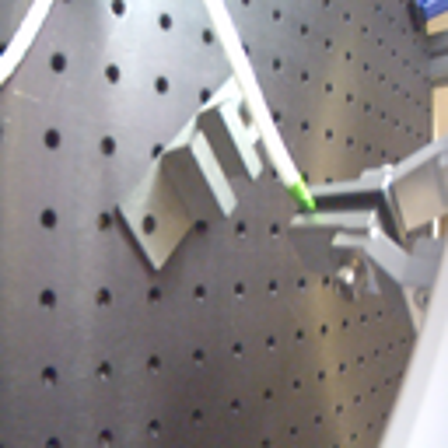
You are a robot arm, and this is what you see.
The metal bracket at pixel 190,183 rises 1.1 inches from the table.
